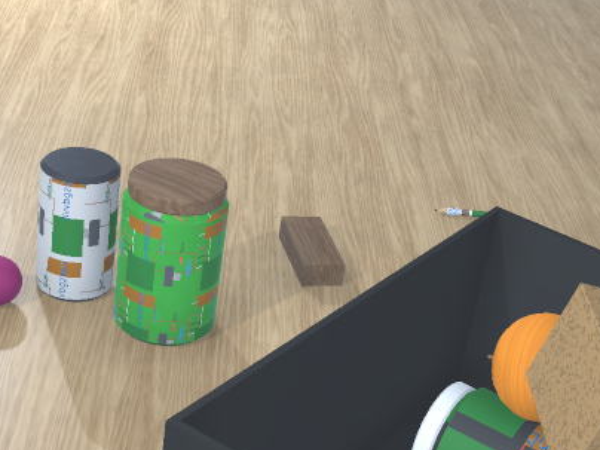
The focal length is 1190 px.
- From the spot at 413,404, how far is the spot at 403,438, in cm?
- about 3.1 cm
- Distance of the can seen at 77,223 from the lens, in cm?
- about 102.0 cm
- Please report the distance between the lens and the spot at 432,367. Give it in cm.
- about 96.0 cm
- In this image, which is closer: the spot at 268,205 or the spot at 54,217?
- the spot at 54,217
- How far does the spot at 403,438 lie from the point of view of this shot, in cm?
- about 94.1 cm
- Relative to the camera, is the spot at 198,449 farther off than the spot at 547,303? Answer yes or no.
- no
